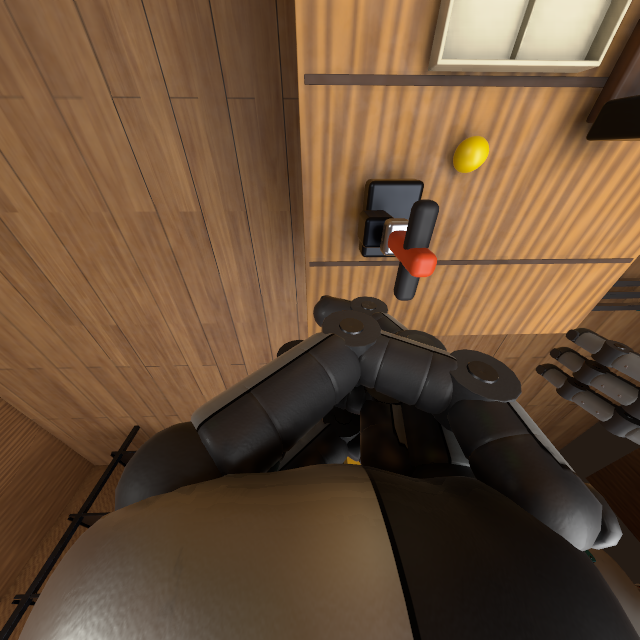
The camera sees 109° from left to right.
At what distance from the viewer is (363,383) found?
6.5 cm

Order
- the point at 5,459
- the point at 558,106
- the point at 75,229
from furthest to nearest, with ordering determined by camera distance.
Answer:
the point at 5,459 > the point at 75,229 > the point at 558,106

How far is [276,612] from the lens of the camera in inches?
0.82

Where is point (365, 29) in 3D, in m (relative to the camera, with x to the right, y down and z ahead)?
(0.065, -0.415, 0.323)

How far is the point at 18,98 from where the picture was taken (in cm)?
94.8

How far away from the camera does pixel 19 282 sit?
4.699 ft

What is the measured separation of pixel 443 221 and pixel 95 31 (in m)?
1.460

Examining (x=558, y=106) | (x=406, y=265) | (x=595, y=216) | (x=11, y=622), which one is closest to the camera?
(x=406, y=265)

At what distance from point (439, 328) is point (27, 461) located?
393.8 centimetres

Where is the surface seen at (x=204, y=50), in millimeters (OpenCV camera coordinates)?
(-453, -1057, 886)

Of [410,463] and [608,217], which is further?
[608,217]

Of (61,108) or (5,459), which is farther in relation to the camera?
(5,459)

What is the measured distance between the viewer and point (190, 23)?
0.846 metres

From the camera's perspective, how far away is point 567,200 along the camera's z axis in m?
0.464

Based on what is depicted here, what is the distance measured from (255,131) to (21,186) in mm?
1219

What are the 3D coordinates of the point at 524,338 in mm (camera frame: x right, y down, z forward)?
(1682, 152, 1858)

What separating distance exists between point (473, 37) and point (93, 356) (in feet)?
8.659

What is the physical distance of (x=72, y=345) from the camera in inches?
68.99

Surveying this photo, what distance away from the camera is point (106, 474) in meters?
2.066

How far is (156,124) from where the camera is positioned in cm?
101.0

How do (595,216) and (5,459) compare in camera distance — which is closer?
(595,216)

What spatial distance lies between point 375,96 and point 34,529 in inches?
173.37

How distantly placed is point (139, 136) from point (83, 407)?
2565 millimetres
